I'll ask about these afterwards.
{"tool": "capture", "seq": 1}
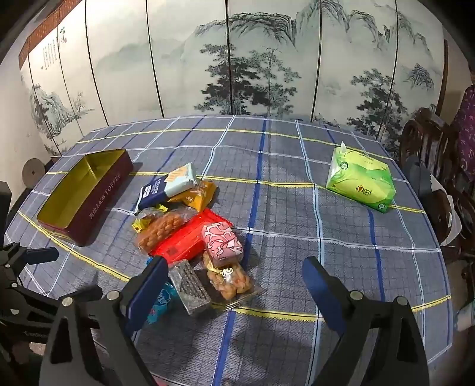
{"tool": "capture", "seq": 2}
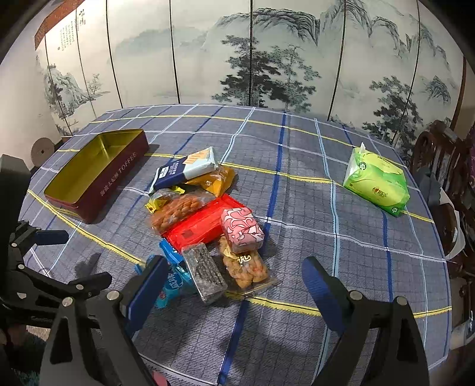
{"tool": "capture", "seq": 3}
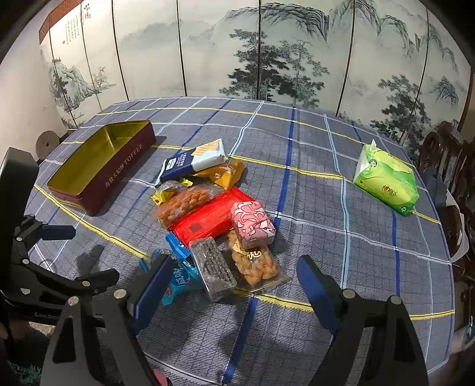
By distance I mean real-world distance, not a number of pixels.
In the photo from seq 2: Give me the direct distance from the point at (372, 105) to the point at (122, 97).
About 170.2 cm.
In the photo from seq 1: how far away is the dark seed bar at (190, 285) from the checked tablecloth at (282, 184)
About 23.0 cm.
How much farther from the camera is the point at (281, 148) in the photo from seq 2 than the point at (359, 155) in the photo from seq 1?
9.0 cm.
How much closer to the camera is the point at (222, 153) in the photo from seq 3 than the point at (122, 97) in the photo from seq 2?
77.0 cm.
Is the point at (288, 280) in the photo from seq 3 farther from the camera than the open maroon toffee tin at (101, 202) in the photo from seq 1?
No.
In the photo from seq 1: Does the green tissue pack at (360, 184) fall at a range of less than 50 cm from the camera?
Yes.
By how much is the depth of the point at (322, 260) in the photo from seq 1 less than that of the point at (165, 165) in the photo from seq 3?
7.0 cm.
